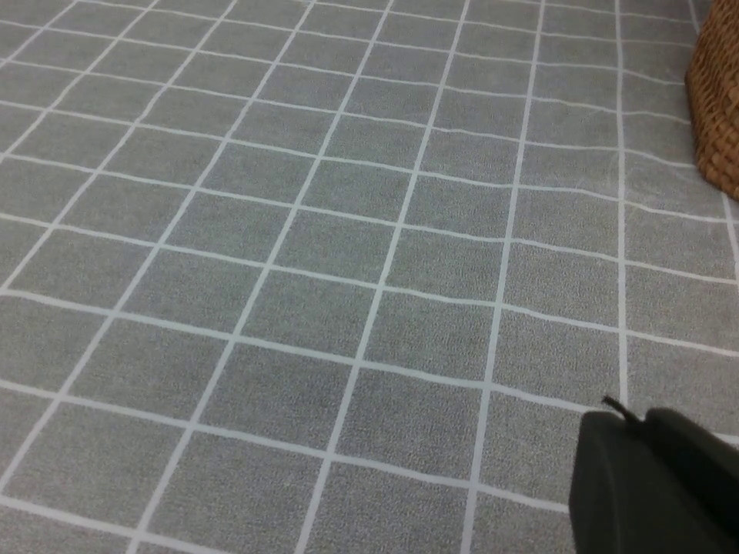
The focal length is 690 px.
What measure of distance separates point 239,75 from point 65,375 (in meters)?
0.212

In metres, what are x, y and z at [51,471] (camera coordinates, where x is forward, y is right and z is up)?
(0.224, -0.103, -0.063)

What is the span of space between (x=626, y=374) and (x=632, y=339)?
0.018 m

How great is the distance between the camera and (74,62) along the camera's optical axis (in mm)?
398

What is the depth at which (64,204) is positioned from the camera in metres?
0.315

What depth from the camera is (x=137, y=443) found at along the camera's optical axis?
0.759 ft

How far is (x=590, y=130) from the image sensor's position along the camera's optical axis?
367 mm

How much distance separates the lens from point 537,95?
38.9cm

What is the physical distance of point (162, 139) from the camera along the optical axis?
350 millimetres

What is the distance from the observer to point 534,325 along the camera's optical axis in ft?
0.895

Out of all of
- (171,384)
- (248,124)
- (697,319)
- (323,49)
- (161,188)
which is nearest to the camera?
(171,384)

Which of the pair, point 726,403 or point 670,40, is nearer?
point 726,403

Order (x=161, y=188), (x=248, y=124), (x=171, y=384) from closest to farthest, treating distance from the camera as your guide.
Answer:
(x=171, y=384)
(x=161, y=188)
(x=248, y=124)

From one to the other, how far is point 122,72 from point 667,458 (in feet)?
1.227

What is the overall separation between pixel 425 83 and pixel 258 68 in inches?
3.77

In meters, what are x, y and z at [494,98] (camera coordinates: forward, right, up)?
(0.387, 0.069, 0.099)

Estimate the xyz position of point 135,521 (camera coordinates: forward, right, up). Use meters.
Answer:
(0.213, -0.072, -0.075)

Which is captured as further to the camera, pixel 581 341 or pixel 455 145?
pixel 455 145

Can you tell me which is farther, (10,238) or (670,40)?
(670,40)

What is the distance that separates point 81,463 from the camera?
22.6 centimetres

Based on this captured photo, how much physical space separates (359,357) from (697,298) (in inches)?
5.57

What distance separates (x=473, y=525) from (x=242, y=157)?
209 millimetres

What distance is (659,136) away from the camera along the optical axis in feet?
1.200
